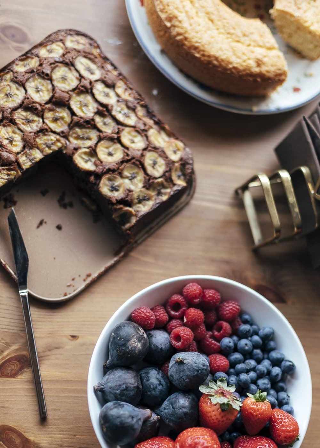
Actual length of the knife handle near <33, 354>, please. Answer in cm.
13.1 centimetres
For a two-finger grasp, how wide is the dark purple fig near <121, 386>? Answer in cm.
4.0 centimetres
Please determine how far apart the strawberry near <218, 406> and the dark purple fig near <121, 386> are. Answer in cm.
9.0 centimetres
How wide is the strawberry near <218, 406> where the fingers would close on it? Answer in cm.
3.7 centimetres
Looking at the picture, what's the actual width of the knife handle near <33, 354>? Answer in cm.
0.8 centimetres
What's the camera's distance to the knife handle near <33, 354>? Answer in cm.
62.3 centimetres
